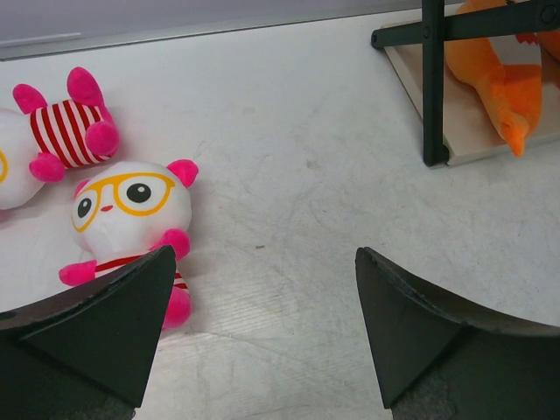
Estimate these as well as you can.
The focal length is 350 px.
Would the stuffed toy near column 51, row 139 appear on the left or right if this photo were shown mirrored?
Right

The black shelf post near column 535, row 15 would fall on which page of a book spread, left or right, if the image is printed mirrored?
Left

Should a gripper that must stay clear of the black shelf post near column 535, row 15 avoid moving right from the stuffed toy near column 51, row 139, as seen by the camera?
Yes

